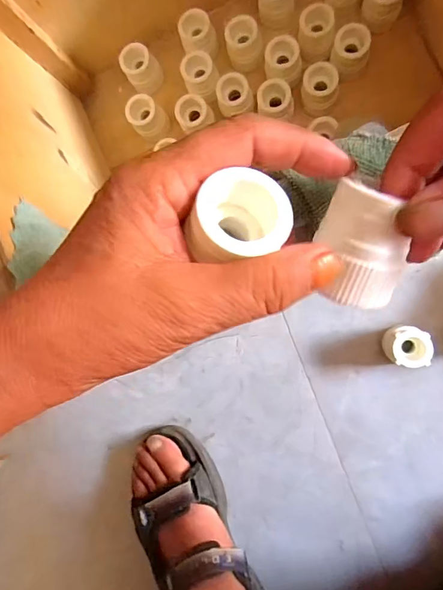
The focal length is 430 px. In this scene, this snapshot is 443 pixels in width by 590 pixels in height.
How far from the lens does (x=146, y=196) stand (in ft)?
0.454

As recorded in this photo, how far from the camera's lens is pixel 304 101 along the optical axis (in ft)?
1.493

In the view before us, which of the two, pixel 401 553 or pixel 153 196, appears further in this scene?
pixel 401 553

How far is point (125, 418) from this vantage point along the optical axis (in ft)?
1.710

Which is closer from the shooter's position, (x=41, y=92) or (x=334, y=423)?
(x=41, y=92)

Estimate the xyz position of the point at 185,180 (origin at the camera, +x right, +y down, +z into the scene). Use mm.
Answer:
(-12, -39, 145)

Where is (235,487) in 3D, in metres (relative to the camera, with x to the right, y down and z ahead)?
(0.015, 0.218, 0.487)

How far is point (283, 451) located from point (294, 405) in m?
0.054

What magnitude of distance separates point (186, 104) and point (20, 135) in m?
0.182

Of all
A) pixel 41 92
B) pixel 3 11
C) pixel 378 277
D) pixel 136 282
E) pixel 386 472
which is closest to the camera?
pixel 136 282

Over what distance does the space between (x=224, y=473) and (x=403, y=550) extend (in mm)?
203

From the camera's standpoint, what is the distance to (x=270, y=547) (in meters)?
0.482

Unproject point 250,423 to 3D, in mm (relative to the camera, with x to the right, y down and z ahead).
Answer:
(32, 145, 484)

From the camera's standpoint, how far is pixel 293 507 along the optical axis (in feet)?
1.572

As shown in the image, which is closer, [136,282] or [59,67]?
[136,282]

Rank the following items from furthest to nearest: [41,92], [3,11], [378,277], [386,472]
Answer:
[386,472], [41,92], [3,11], [378,277]

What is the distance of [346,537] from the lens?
47.0cm

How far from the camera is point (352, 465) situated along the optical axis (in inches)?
18.38

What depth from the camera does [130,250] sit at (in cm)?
13.5

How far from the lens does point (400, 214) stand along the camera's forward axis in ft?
0.491

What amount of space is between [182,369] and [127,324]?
376mm

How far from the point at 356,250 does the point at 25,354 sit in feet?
0.389

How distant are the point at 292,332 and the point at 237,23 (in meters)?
0.326
